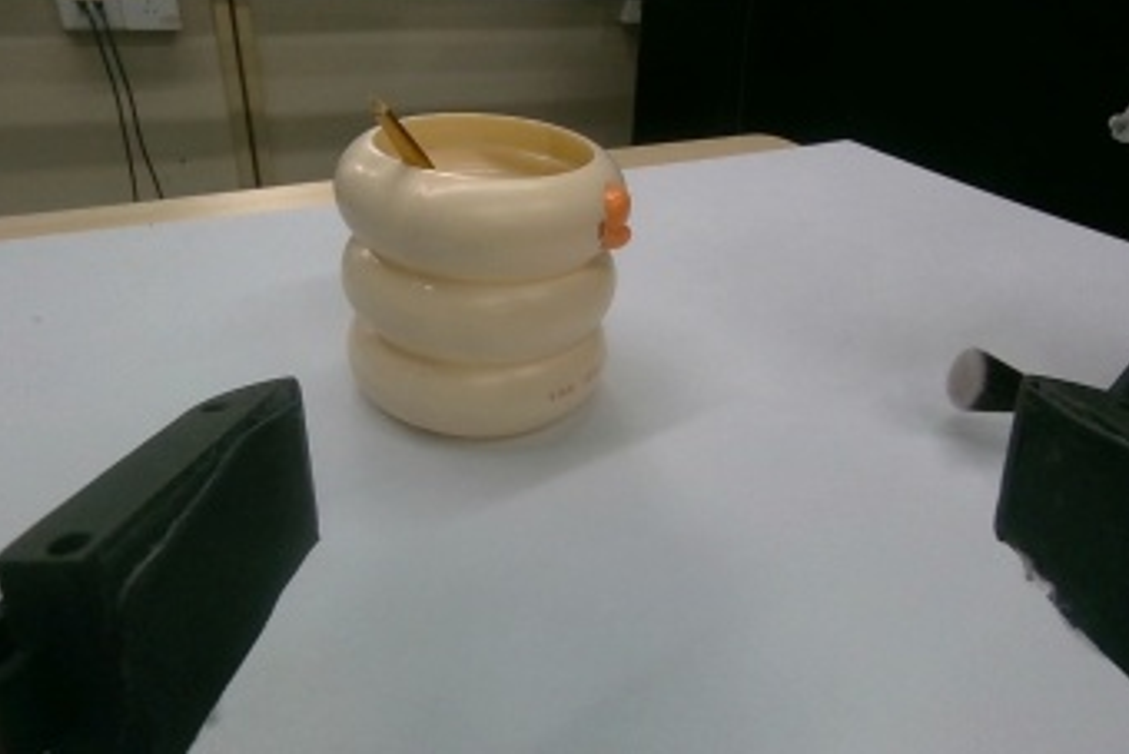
[request] How broad is the cream holder? Measure in centimetres. Round it.
[reply] About 9 centimeters.
